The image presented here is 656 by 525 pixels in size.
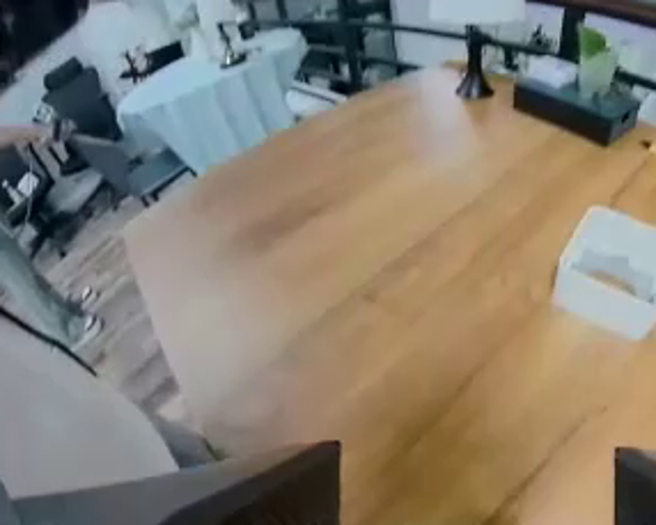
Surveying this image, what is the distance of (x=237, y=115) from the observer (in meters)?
1.613

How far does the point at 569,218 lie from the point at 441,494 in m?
0.413

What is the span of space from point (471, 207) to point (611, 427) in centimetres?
36.9

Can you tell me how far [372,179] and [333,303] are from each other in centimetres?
26.6

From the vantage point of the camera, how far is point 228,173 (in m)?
0.784

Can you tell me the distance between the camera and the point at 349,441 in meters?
0.330

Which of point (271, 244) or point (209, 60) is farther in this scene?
point (209, 60)

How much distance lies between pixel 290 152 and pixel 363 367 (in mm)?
540

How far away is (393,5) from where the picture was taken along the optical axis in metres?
6.626

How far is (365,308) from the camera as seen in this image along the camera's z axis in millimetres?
431

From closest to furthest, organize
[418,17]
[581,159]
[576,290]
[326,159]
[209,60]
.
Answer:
[576,290] < [581,159] < [326,159] < [209,60] < [418,17]

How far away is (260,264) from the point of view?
0.547 meters

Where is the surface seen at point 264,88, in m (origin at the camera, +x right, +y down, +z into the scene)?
(-0.324, -0.783, 1.605)

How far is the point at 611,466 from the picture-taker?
0.691ft

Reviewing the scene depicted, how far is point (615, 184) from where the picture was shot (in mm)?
441

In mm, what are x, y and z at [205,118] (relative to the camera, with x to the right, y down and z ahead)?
(-565, -622, 1577)

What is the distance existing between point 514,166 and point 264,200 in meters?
0.454

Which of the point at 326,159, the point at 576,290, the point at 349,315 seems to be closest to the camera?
the point at 576,290

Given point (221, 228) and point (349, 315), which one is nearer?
point (349, 315)

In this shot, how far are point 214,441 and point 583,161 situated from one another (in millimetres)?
714

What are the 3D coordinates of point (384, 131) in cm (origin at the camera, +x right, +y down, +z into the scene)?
(10.7, -28.2, 73.2)

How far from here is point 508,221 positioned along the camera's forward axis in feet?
1.493

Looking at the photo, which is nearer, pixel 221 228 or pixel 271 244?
pixel 271 244
